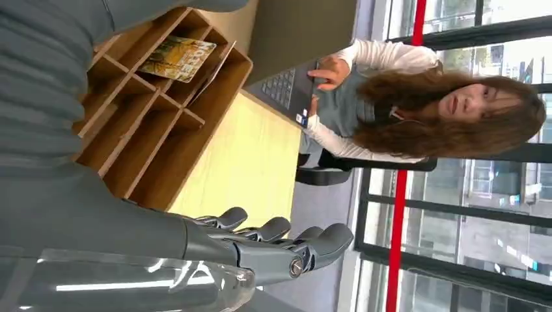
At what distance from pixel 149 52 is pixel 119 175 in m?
0.12

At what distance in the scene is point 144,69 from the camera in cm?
27.8

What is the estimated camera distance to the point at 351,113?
965 mm

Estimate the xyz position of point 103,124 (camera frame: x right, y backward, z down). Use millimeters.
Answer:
(-172, -279, -34)

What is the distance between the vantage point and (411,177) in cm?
325.3

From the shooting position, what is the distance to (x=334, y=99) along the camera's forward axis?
97.8cm

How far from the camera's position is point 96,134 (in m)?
0.28

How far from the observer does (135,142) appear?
273 mm

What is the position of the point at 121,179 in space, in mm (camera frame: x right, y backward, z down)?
(-139, -251, 19)

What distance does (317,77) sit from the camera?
0.71m

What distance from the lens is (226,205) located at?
506 mm

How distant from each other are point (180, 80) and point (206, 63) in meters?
0.04
